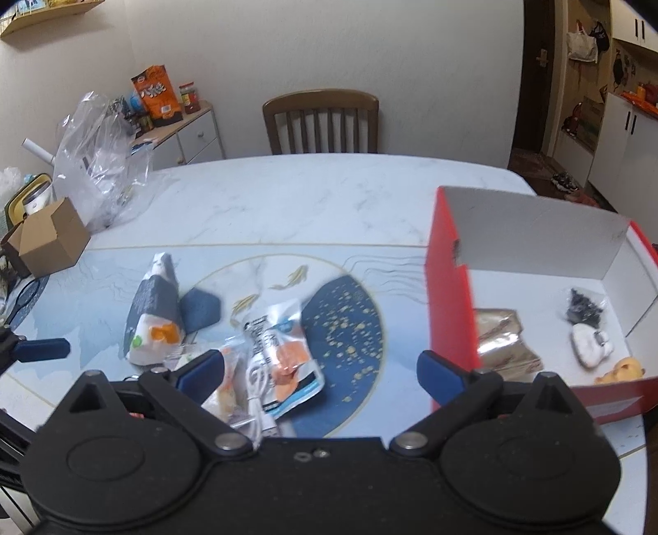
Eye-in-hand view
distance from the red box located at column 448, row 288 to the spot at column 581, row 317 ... 19.3 cm
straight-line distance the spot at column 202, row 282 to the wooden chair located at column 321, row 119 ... 101.6 cm
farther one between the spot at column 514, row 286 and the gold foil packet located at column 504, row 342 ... the spot at column 514, row 286
